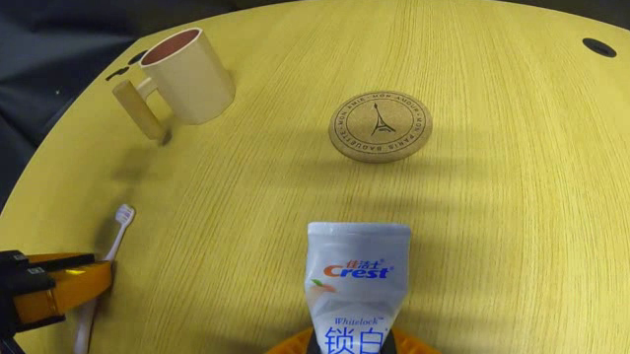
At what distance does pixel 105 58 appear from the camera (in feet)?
2.237

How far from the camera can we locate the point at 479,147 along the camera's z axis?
23.5cm

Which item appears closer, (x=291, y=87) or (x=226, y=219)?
(x=226, y=219)

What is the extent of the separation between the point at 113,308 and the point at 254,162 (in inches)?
8.16

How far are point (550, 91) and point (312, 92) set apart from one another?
25.7cm

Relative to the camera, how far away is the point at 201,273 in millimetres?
227

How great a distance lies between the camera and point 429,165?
237mm

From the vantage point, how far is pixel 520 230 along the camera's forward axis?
18.4cm

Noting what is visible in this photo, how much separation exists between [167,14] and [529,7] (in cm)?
73.2

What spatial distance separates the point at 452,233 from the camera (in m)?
0.198

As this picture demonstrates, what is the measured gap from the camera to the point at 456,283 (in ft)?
0.576

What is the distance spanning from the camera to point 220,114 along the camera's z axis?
34.5cm

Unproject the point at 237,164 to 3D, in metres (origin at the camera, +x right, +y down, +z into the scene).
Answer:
(-0.072, -0.014, 0.289)

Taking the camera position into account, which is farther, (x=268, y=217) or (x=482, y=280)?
(x=268, y=217)

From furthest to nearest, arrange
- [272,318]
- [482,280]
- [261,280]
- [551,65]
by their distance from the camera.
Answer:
[551,65], [261,280], [272,318], [482,280]

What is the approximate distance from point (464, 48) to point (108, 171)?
471 millimetres

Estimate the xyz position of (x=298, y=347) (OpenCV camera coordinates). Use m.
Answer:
(-0.009, 0.084, 0.120)

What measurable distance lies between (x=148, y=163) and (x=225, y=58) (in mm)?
220

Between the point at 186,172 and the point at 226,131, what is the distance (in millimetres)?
63

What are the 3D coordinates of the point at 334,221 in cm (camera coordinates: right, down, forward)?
(1.4, 3.6, 22.8)

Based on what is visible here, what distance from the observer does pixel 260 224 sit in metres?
0.242

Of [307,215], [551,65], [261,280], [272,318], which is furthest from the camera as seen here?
[551,65]

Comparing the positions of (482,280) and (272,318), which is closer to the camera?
(482,280)
